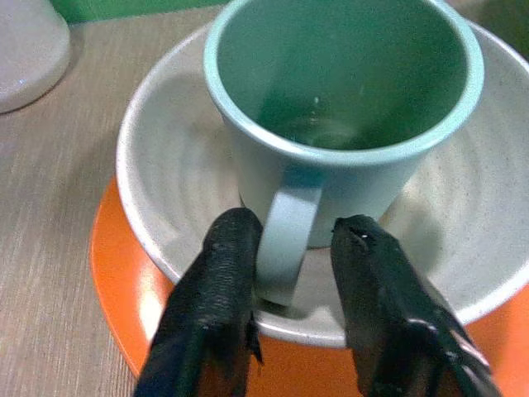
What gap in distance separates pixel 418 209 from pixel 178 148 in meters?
0.111

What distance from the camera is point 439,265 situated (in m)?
0.125

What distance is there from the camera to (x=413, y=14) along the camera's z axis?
0.108 metres

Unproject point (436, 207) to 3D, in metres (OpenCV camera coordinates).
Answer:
(0.073, 0.004, 0.146)

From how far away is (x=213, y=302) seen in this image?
6.1 centimetres

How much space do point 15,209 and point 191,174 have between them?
14.6 centimetres

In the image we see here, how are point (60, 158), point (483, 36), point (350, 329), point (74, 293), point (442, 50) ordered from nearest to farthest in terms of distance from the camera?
point (350, 329) < point (442, 50) < point (483, 36) < point (74, 293) < point (60, 158)

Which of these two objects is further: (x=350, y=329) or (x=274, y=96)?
(x=274, y=96)

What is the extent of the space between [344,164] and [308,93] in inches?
3.32

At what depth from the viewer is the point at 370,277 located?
2.76 inches

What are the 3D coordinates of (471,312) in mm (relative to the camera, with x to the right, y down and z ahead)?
(58, 33, 96)

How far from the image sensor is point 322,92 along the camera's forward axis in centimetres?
15.5

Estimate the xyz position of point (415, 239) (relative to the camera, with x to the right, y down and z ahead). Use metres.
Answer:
(0.063, 0.018, 0.143)

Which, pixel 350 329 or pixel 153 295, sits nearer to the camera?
pixel 350 329

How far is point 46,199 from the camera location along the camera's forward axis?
21.4cm

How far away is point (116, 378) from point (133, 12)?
26.9 centimetres

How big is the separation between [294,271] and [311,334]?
2.2 cm

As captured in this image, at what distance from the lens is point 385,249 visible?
0.075 m

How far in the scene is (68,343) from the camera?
17.4cm

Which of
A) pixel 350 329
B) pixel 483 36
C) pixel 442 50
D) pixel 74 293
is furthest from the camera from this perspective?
pixel 74 293

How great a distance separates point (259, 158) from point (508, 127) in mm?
108

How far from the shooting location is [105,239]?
16.9 centimetres

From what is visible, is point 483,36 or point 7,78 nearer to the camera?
point 483,36
